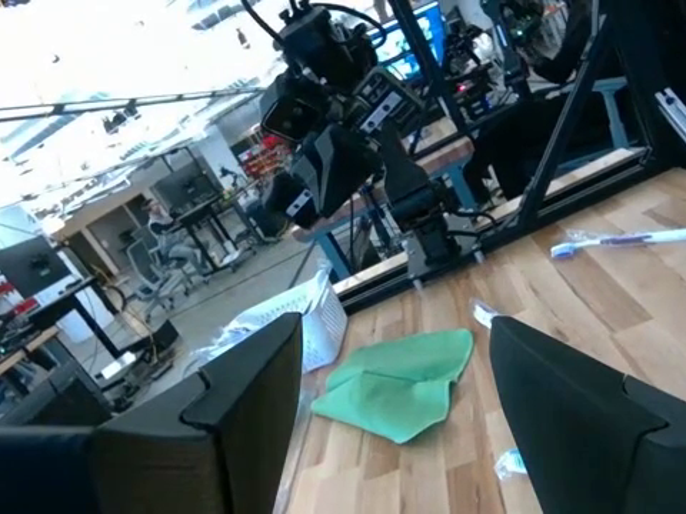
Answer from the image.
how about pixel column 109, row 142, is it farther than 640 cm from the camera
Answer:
No.
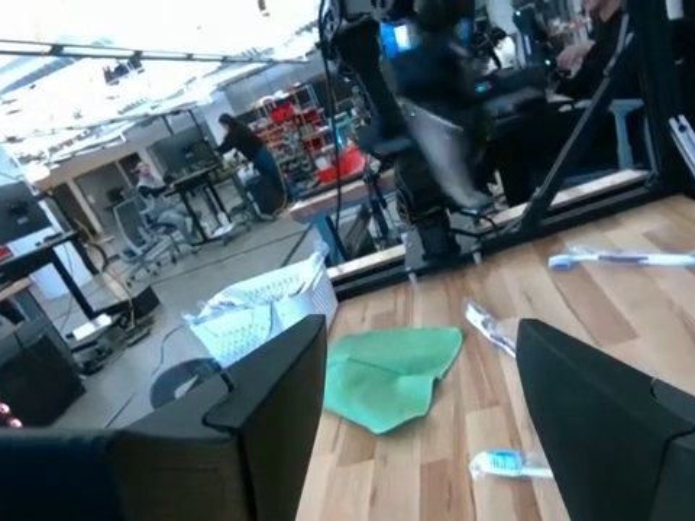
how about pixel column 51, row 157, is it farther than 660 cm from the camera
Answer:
No.
